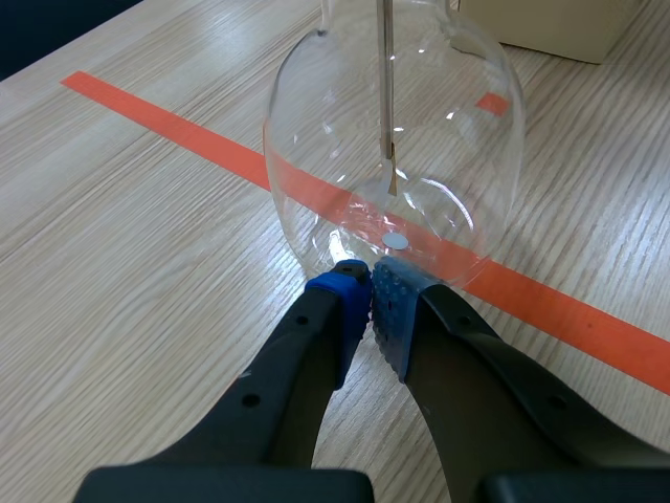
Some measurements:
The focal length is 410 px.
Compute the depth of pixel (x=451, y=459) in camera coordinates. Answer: 0.093 metres.
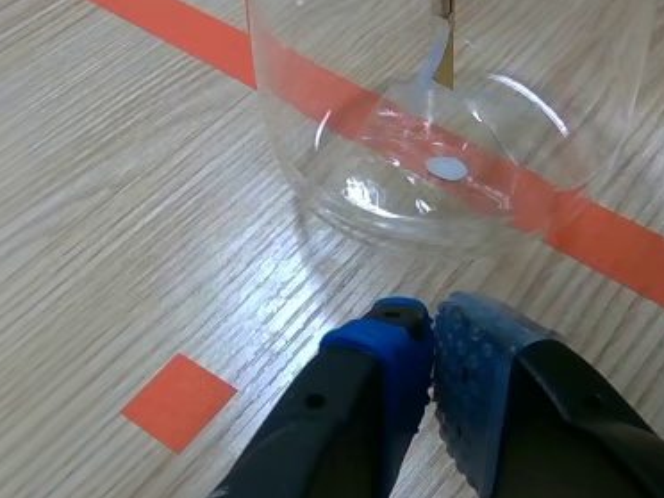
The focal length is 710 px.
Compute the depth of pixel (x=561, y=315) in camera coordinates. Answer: 0.167 metres.
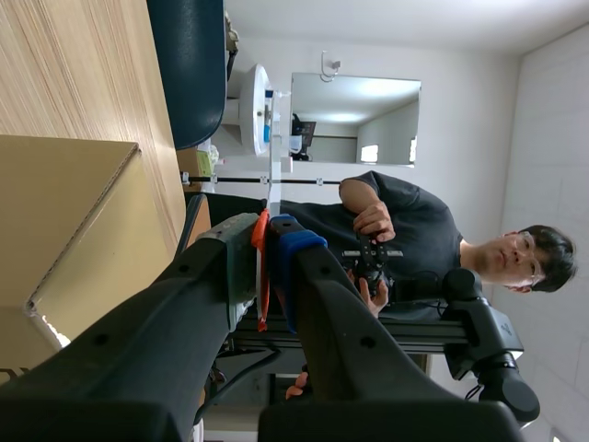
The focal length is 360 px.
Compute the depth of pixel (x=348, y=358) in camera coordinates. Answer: 0.062 metres.
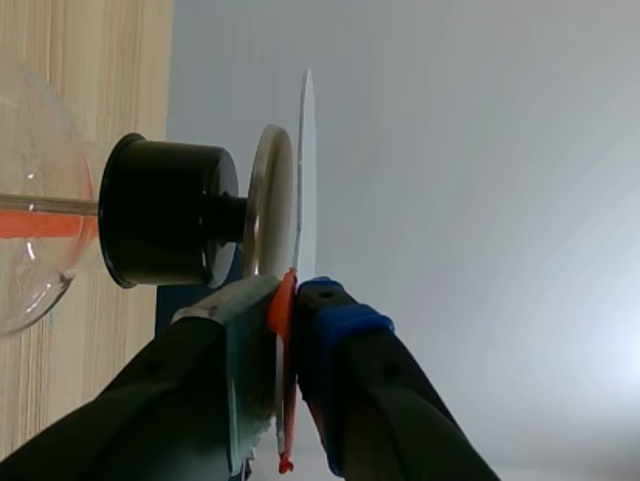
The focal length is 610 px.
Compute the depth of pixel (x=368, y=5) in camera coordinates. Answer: 1.046 metres.
